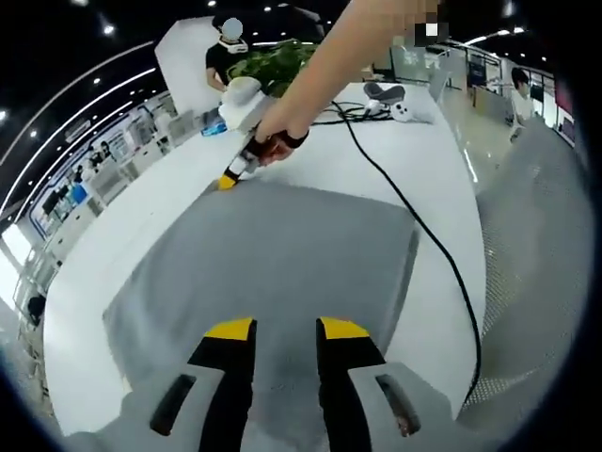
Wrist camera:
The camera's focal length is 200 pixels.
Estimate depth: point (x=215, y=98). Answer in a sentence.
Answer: The range from the camera to point (x=215, y=98) is 2.298m.
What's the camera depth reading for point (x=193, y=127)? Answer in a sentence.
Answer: In this image, the depth of point (x=193, y=127) is roughly 2.292m.
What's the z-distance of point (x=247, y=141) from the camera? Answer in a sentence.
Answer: The depth of point (x=247, y=141) is 0.275m.
